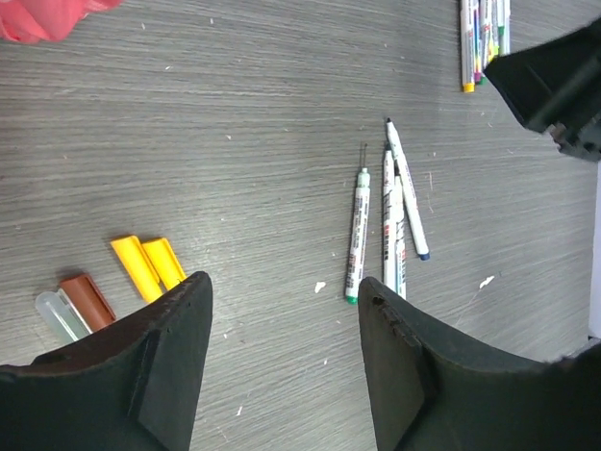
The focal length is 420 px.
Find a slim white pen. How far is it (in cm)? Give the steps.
Pixel: (399, 158)
Edges: (389, 119), (425, 260)
Span in the image = √((425 − 389)² + (260 − 119)²) = 146 px
True span ≈ 12.9 cm
Depth = focal length × true span / span in the image = 420 × 12.9 / 146 = 37.1 cm
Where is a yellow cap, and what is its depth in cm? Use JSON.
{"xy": [159, 247], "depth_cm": 23.8}
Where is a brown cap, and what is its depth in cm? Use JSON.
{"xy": [79, 288], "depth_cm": 21.7}
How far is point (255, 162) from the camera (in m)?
0.28
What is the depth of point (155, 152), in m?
0.24
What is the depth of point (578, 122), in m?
0.24
